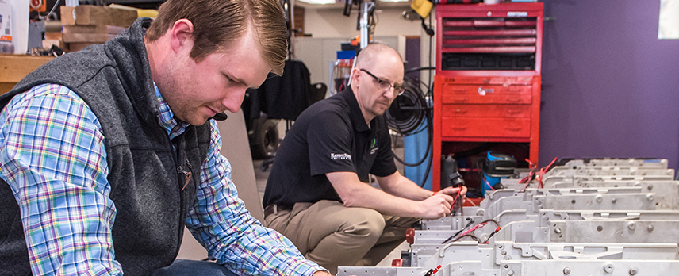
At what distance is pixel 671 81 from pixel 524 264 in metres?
3.83

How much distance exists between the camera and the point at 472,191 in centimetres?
451

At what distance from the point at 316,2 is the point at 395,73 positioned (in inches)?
428

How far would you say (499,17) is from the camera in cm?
418

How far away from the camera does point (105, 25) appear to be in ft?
11.8

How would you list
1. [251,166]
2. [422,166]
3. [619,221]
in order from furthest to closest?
[422,166] > [251,166] > [619,221]

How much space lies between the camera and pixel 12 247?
111 cm

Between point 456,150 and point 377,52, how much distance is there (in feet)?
7.77

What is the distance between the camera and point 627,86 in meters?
4.74

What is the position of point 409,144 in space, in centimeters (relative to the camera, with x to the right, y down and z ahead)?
(56, 5, 529)

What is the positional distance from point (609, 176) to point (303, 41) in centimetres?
804

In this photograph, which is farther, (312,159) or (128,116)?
(312,159)

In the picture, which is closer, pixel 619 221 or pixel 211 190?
pixel 211 190

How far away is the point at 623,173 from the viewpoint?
9.67 feet

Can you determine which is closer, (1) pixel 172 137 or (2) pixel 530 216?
(1) pixel 172 137

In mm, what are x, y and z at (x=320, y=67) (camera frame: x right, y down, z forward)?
(-266, -1066, 10233)

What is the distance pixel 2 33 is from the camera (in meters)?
2.81

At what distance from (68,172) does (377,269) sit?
77 cm

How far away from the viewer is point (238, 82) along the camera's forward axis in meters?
1.14

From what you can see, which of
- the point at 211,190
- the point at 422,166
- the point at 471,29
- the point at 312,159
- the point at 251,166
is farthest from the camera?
the point at 422,166

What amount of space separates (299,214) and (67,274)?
5.07 ft

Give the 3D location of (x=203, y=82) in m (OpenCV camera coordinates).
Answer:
(-0.22, -0.09, 1.13)

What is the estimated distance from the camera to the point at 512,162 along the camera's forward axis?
13.8 ft
